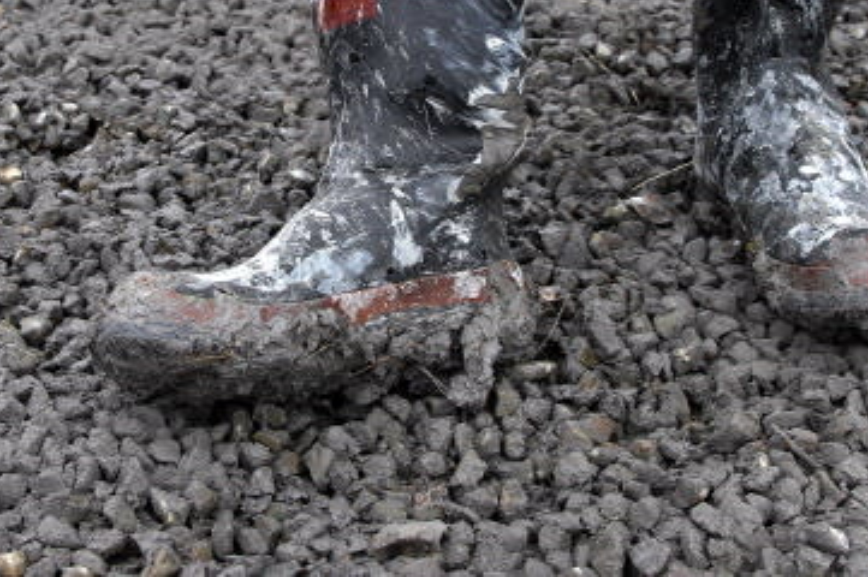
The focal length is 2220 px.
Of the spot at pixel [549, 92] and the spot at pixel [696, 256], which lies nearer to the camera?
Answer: the spot at pixel [696, 256]
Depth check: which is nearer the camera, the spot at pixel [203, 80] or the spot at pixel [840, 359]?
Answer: the spot at pixel [840, 359]
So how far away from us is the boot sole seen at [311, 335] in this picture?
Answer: about 148 centimetres
